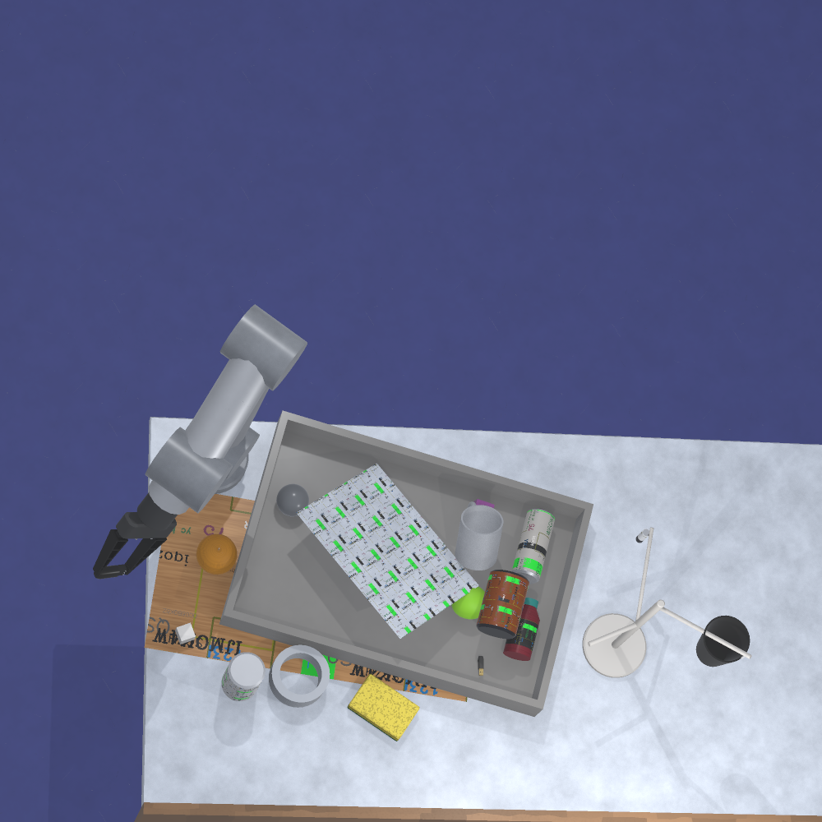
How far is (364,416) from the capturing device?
6.143m

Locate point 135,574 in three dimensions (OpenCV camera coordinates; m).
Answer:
(-0.576, 0.342, 5.958)

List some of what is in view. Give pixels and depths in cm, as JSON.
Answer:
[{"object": "sponge", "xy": [383, 707], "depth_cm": 514.5}]

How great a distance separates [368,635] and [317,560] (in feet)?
0.549

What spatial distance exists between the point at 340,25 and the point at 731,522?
1663 mm

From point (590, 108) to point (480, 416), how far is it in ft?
2.572

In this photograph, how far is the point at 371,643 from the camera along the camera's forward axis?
5.200 meters

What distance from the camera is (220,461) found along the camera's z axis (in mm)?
4750

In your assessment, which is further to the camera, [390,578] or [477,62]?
[477,62]

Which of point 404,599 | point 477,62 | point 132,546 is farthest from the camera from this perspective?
point 477,62

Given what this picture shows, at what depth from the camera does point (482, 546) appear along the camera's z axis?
16.930 ft

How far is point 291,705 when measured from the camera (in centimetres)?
513.6

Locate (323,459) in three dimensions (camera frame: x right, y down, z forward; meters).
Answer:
(-0.162, 0.089, 5.286)

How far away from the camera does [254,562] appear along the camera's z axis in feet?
17.082

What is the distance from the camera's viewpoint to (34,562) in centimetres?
593.0

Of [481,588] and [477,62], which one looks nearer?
[481,588]

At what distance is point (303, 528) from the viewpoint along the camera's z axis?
206.33 inches

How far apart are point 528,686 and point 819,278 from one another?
160.0 cm
